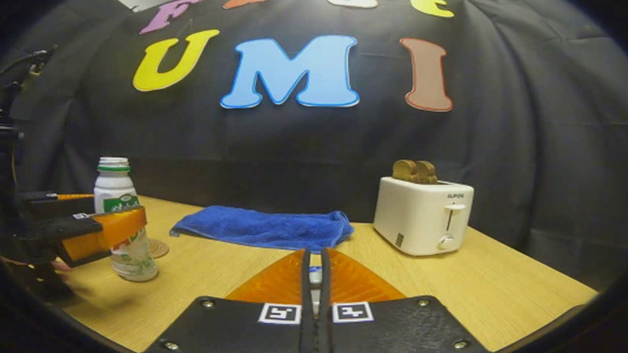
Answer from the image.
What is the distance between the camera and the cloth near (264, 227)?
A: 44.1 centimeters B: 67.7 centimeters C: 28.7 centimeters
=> A: 44.1 centimeters
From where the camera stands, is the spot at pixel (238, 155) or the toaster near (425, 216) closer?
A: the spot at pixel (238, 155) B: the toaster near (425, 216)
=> B: the toaster near (425, 216)
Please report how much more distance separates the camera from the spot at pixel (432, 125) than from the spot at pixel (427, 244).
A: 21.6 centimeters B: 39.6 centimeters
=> A: 21.6 centimeters
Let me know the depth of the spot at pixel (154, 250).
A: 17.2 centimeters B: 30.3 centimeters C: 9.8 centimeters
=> B: 30.3 centimeters
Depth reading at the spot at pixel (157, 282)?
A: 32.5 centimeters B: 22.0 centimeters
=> B: 22.0 centimeters
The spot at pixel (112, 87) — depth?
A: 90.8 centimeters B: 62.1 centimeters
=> B: 62.1 centimeters
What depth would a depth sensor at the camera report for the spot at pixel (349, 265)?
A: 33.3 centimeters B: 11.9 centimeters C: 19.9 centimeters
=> B: 11.9 centimeters
